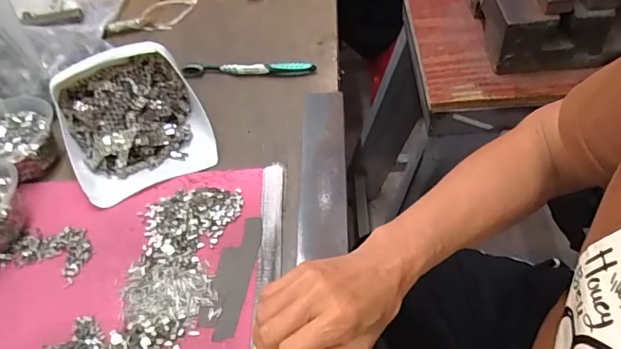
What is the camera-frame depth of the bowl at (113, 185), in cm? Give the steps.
Edge pixels: (105, 51), (159, 183)
Physical size across the line of sight: about 16.4 cm
Size in the image = sqrt((159 - 105)^2 + (183 - 51)^2) = 143 px
Focal length: about 460 px
Depth = focal length * physical size / size in the image = 460 * 16.4 / 143 = 52.8 cm
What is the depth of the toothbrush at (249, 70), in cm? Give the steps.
Edge pixels: (181, 70), (317, 69)
Physical size across the line of sight: about 18.3 cm
Size in the image = sqrt((317 - 181)^2 + (70 - 69)^2) = 136 px
Depth = focal length * physical size / size in the image = 460 * 18.3 / 136 = 61.9 cm
